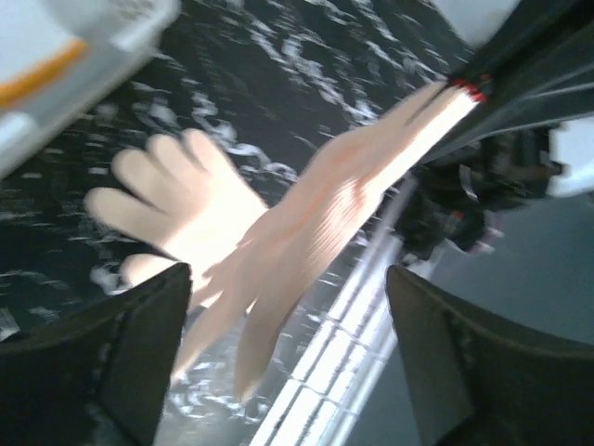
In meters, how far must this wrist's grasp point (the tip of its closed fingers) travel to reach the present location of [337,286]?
0.263

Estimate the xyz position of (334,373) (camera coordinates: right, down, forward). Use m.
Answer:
(0.048, 0.157, 0.386)

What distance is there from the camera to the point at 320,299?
1.282 ft

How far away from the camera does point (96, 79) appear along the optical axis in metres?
0.248

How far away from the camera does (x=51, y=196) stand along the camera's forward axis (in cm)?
29.6

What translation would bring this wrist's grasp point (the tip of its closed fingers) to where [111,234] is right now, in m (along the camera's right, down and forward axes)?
(-0.152, -0.012, 0.162)

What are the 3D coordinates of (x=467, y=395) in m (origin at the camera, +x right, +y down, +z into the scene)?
(0.040, 0.038, 0.081)

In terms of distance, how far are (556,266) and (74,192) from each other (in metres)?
0.669

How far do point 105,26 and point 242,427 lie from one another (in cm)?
39.0

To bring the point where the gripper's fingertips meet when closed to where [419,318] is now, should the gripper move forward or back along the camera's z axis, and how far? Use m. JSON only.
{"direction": "back", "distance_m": 0.038}

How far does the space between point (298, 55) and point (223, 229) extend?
226 millimetres

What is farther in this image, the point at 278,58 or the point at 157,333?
the point at 278,58

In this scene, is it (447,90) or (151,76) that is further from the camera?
(151,76)

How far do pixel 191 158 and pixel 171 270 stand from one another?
23.4 centimetres

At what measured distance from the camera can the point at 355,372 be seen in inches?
15.62

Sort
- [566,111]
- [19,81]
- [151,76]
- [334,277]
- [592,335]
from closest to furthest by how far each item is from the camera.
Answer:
[566,111], [19,81], [151,76], [334,277], [592,335]

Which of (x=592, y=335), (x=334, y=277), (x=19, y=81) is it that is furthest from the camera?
(x=592, y=335)

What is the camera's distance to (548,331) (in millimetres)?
543

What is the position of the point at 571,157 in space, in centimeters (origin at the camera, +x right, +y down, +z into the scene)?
(26.0, -6.4, 33.2)

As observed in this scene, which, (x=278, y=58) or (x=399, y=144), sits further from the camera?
(x=278, y=58)

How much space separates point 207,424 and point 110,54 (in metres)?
0.311

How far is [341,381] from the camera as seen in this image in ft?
1.274

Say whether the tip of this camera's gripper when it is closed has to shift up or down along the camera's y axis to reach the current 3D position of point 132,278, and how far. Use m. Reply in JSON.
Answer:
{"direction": "down", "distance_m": 0.026}

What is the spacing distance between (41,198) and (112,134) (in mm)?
80

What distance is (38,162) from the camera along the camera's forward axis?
0.968ft

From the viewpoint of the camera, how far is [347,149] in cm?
17.6

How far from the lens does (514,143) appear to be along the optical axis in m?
0.359
